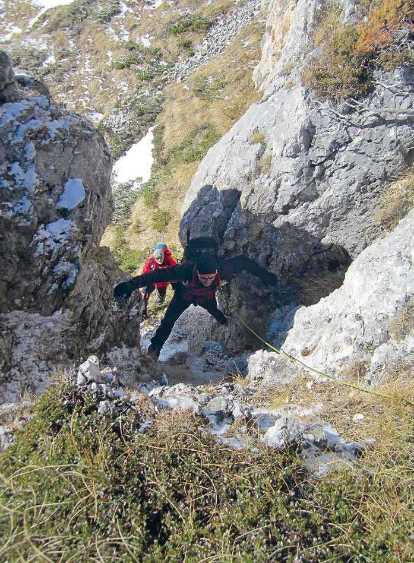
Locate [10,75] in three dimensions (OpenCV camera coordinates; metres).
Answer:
(-3.01, -3.15, 4.76)

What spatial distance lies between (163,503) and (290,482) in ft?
3.62

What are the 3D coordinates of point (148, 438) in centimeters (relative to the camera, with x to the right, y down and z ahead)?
(-57, 153, 303)

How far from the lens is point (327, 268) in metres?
6.68

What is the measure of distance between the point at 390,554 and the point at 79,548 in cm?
221

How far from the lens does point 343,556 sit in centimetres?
225

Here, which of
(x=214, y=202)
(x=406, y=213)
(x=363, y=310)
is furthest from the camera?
(x=214, y=202)

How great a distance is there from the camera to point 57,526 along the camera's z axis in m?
2.32

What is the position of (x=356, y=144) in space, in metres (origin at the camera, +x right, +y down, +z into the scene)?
(2.72, -2.51, 5.68)

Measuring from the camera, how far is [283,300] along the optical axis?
23.1ft

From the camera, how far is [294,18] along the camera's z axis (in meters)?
7.66

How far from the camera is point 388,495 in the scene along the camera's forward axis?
257 centimetres

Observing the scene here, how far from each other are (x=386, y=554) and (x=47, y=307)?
4886mm

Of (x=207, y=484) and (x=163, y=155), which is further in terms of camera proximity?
(x=163, y=155)

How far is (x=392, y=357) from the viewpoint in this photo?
3746 millimetres

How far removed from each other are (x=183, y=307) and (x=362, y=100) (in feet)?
17.8

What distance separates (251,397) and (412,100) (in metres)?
5.56

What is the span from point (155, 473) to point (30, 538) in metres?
0.96

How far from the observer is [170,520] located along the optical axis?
246cm

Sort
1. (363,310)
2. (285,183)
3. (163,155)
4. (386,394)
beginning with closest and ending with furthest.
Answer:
(386,394), (363,310), (285,183), (163,155)

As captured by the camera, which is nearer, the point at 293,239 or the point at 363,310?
the point at 363,310

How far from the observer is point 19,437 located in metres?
2.98

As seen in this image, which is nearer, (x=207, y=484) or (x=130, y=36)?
(x=207, y=484)
